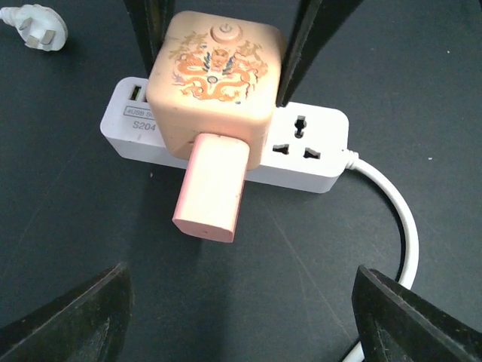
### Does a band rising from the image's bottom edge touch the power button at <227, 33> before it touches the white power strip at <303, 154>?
no

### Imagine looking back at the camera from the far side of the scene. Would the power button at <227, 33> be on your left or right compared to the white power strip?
right

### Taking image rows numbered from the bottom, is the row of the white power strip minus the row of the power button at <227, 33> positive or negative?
negative

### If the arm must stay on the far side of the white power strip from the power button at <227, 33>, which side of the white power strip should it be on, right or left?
right

